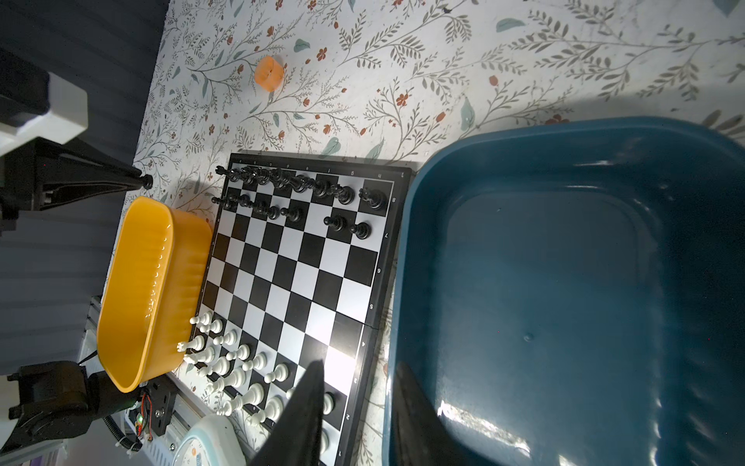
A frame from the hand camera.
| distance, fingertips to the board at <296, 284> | 21 centimetres |
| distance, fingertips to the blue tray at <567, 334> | 17 centimetres |
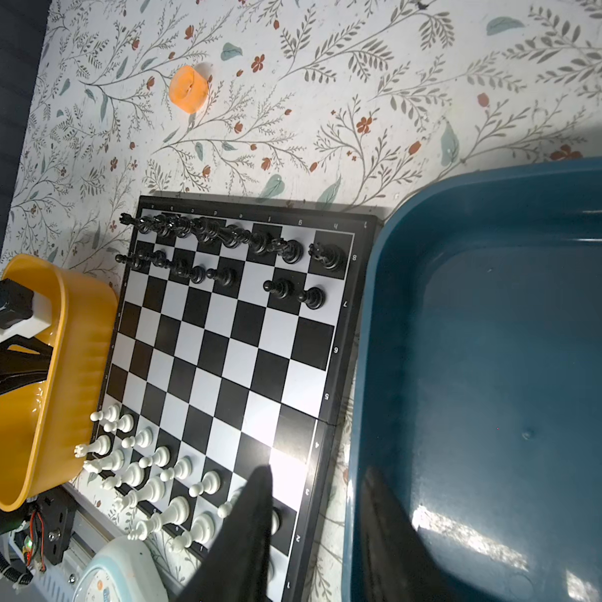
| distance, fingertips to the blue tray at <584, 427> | 17 centimetres |
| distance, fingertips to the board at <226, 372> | 21 centimetres |
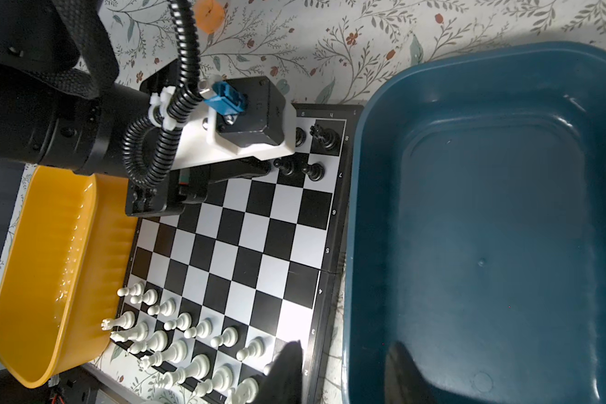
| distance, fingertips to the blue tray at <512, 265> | 18 centimetres |
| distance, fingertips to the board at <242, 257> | 23 centimetres |
